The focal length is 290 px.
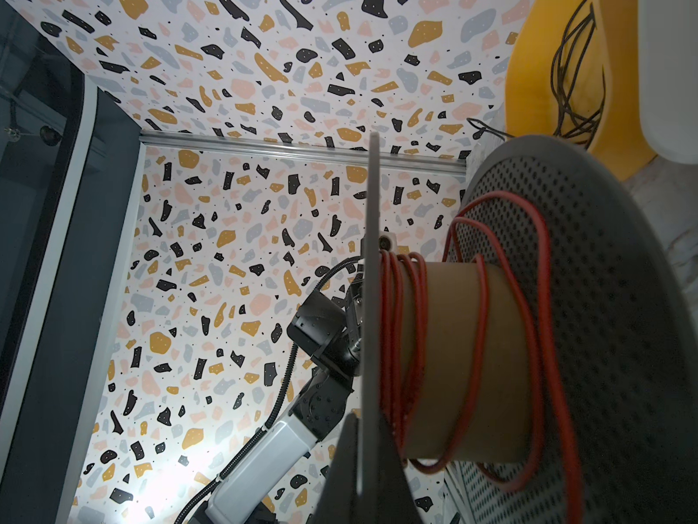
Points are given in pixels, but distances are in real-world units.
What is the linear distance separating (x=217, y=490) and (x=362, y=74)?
686mm

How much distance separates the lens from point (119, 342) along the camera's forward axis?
33.78 inches

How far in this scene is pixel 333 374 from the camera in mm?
383

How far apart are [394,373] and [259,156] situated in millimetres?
891

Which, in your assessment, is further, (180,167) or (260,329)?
(180,167)

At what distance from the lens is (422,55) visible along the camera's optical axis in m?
0.520

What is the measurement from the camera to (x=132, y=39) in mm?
593

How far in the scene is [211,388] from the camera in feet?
2.660

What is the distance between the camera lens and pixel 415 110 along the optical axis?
65.5 centimetres

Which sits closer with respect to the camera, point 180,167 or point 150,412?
point 150,412

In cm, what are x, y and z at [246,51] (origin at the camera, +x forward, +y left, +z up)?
(57.5, 19.4, 38.0)

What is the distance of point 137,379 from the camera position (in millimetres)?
836

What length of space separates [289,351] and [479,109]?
72.1 centimetres

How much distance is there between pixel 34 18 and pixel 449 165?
926 millimetres

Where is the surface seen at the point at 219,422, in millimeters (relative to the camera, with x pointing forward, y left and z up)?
(793, 334, -391)

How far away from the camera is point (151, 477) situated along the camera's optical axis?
30.85 inches

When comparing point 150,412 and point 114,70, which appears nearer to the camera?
point 114,70
